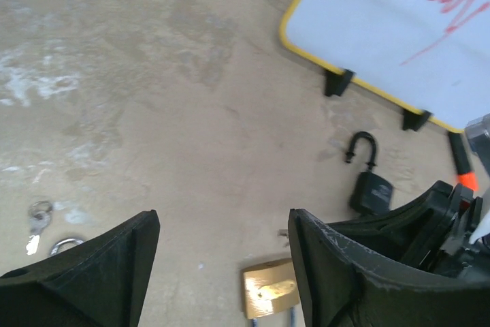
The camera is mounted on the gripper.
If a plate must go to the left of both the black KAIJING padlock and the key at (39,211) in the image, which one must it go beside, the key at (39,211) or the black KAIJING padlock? the key
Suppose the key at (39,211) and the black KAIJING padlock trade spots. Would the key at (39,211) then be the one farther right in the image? yes
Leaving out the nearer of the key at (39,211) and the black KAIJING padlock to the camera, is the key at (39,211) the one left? no
